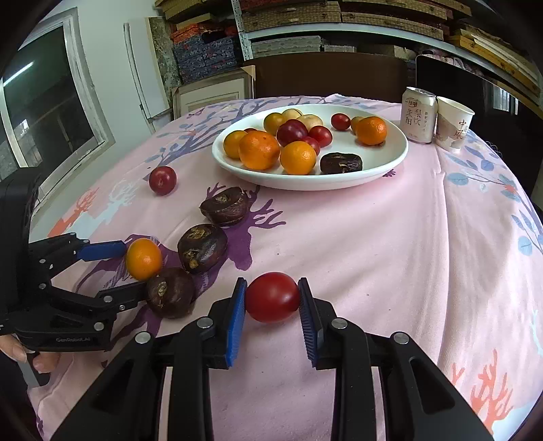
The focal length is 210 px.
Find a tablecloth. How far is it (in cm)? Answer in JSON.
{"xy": [356, 237], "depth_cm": 16.0}
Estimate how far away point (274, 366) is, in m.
0.11
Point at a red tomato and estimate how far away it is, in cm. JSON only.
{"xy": [272, 297], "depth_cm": 10.6}
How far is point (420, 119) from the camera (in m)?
0.23
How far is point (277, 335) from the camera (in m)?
0.12
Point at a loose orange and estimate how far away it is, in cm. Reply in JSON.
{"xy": [143, 258], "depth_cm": 14.4}
